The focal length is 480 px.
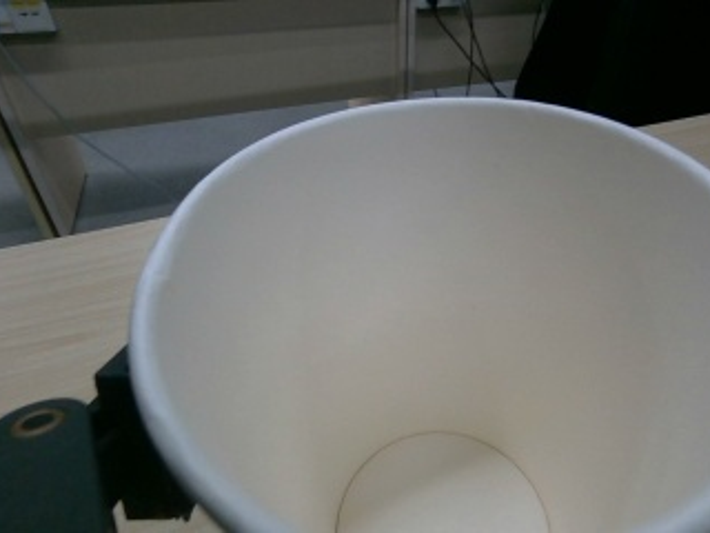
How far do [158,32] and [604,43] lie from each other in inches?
48.35

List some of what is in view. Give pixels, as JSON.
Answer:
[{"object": "cup", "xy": [478, 323]}]

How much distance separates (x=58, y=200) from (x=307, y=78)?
2.781 feet

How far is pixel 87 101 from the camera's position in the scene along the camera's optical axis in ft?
4.752

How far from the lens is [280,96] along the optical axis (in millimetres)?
1589

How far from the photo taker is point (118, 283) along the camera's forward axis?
281 mm

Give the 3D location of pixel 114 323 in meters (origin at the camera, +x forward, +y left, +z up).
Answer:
(0.252, 0.121, -0.029)

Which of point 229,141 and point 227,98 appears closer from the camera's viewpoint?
point 227,98

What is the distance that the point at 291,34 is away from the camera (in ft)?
4.864

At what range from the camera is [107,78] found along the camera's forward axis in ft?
4.692

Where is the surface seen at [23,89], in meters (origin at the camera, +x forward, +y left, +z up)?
(1.383, 0.904, 0.482)

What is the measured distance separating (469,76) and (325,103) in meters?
0.530

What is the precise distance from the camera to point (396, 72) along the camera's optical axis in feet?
5.373

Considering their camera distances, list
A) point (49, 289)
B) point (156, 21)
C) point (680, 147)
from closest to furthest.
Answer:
point (49, 289) → point (680, 147) → point (156, 21)

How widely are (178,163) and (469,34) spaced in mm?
1150

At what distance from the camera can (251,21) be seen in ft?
4.712

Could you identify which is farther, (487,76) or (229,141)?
(229,141)

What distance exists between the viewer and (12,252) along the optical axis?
31.1 cm
